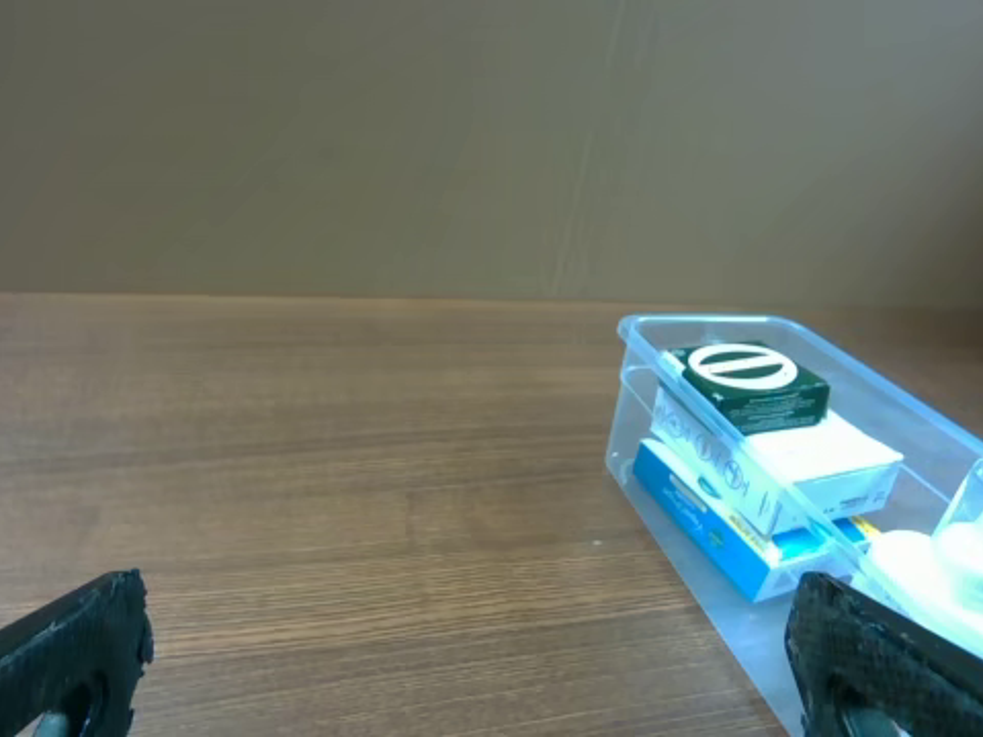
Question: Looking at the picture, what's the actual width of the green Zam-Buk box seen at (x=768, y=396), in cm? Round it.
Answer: 7 cm.

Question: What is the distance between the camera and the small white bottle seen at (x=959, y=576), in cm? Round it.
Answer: 22 cm.

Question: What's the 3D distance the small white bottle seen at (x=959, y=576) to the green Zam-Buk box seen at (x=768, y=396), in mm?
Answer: 135 mm.

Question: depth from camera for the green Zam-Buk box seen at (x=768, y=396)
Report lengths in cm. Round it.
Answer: 34 cm.

